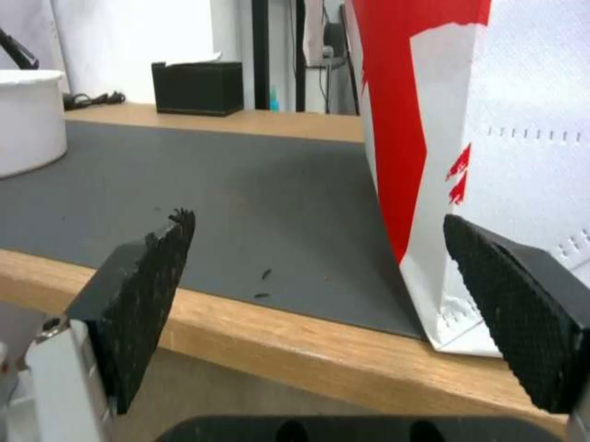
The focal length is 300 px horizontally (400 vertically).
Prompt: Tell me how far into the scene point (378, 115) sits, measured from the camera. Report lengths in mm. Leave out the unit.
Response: 217

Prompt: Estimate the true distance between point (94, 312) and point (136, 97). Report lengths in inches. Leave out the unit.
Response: 40.5

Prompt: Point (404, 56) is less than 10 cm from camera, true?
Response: no

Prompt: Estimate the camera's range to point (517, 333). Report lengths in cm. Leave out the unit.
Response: 8.7

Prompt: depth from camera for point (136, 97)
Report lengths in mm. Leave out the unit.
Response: 943

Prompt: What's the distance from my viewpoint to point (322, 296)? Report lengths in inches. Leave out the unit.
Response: 9.0

